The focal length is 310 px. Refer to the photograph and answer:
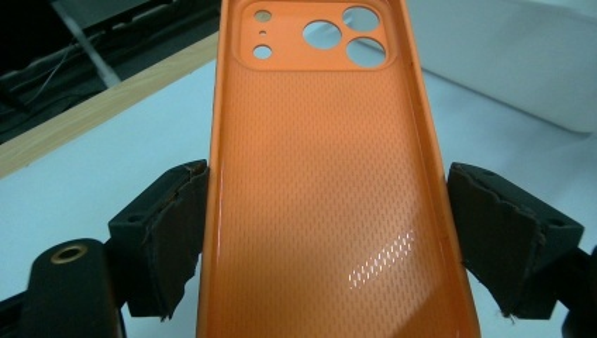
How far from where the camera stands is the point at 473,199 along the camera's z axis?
7.5cm

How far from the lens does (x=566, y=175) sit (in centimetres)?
23.7

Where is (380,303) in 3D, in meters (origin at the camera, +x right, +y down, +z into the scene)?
(0.022, 0.036, 0.081)

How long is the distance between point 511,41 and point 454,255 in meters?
0.25

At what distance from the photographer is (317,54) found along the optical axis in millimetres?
110

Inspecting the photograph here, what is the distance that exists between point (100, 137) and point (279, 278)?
0.32 meters

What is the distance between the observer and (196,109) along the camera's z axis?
332 millimetres

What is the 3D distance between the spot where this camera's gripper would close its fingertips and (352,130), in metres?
0.03

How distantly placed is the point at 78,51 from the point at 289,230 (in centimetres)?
210.4

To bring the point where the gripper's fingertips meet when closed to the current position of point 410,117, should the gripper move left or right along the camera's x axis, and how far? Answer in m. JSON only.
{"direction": "right", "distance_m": 0.026}

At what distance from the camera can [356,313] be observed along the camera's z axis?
0.08 metres

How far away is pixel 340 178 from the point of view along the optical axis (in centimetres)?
9.3

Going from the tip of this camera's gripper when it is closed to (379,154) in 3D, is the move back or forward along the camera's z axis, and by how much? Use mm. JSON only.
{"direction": "back", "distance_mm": 17}

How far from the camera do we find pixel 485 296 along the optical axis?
0.631 feet

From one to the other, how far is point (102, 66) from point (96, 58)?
0.04 m

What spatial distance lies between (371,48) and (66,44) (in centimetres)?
200.5

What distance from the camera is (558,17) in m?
0.21

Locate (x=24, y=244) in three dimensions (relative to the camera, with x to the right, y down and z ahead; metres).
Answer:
(-0.226, 0.063, 0.251)

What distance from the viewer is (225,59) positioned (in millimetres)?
103

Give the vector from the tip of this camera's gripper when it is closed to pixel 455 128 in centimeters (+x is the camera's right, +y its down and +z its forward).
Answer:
(13.3, -4.3, 16.4)

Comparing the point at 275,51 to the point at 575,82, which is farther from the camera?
the point at 575,82

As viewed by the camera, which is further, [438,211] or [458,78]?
[458,78]

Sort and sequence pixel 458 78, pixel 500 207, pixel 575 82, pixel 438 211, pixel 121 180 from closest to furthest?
pixel 500 207, pixel 438 211, pixel 575 82, pixel 121 180, pixel 458 78

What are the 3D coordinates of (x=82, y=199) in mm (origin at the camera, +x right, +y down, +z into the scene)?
(-194, 27, 274)

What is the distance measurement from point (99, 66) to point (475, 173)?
5.790 ft

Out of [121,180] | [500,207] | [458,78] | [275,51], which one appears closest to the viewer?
[500,207]

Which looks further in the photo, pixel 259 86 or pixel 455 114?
pixel 455 114
